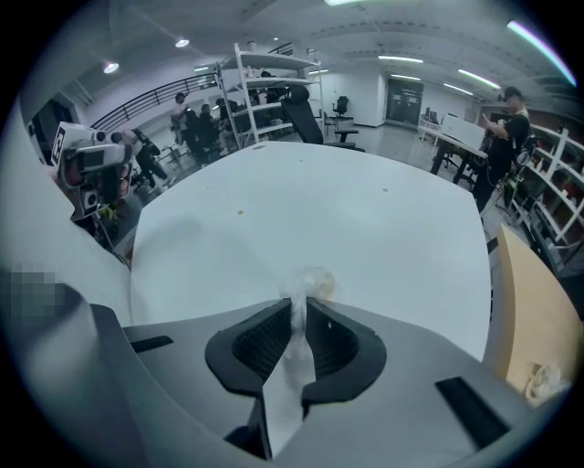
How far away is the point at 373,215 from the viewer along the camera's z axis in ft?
0.58

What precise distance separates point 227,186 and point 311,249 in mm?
268

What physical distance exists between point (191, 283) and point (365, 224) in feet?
0.76

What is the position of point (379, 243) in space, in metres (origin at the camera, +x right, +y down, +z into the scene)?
(0.093, 0.012, 0.146)

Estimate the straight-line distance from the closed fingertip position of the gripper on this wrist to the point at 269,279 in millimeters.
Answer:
37

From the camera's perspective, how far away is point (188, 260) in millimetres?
163

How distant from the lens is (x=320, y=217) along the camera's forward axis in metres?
0.19

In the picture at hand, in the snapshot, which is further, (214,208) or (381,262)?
(214,208)

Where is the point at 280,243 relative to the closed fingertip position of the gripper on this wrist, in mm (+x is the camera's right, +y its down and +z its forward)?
(-14, -40, 57)

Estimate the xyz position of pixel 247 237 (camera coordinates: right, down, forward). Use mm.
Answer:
(-68, 5, 178)

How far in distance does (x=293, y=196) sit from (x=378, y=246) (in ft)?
0.49

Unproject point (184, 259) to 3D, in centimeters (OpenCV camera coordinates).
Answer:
(-16.6, 3.8, 16.6)

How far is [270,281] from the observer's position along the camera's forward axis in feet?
0.44

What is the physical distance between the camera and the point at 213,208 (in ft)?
0.79

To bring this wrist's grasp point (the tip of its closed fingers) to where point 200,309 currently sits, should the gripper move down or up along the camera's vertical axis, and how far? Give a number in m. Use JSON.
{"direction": "down", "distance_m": 0.028}

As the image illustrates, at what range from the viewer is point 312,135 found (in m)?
1.08

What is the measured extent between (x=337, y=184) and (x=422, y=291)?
20.6 cm

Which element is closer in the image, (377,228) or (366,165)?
(377,228)

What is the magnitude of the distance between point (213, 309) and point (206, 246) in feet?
0.31

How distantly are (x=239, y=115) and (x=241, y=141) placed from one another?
0.47 metres

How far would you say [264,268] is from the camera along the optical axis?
145 millimetres

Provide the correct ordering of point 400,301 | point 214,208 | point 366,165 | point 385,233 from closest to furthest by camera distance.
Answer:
1. point 400,301
2. point 385,233
3. point 214,208
4. point 366,165

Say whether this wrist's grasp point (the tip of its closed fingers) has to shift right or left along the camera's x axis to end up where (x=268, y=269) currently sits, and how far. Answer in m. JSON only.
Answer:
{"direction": "left", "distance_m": 0.025}

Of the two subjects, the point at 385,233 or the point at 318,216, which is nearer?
the point at 385,233

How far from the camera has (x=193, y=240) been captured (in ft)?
0.62

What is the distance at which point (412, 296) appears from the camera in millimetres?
101

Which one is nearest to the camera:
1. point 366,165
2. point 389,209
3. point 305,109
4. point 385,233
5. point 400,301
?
point 400,301
